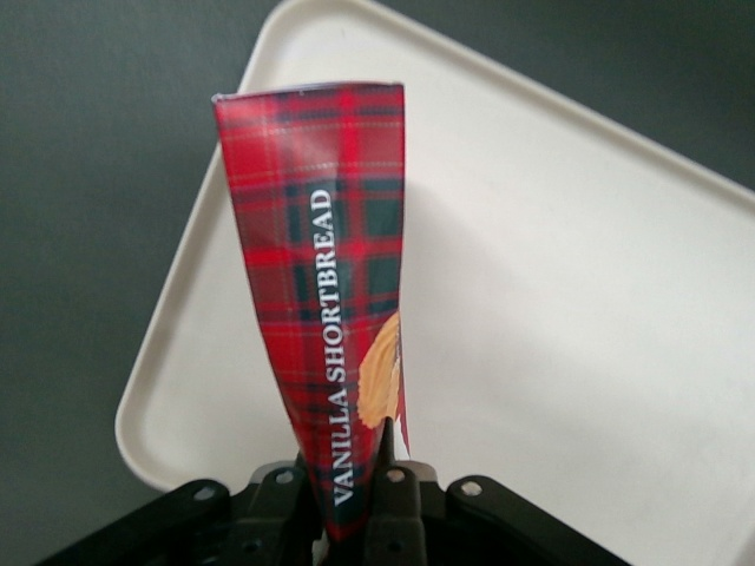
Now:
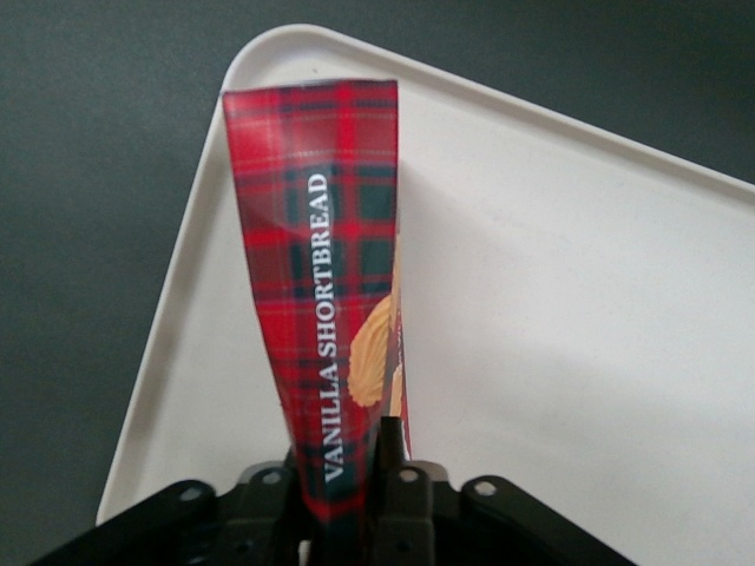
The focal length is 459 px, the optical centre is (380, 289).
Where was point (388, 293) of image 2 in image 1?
moved
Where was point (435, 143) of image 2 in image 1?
[444, 110]
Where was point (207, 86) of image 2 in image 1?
[243, 36]
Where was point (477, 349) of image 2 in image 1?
[462, 301]
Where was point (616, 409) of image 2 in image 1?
[580, 366]
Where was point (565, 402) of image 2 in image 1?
[536, 356]
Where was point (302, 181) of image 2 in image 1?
moved
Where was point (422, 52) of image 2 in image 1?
[441, 24]
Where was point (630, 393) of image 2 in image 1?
[594, 353]
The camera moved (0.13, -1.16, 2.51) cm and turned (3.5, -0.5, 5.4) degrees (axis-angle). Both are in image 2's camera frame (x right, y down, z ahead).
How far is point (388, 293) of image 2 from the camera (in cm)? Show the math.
In image 1: it moved, so can't triangulate
Depth by eye ≈ 11.1 cm
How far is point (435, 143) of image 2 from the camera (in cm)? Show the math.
In image 1: (444, 110)
Lens distortion: small
Corrected for the turn = (444, 110) rotated by (-3.5, 0.5, -5.4) degrees = (431, 136)
Shift in y = 136 - 143 = -7 px, too small to triangulate
Depth by eye ≈ 20.5 cm
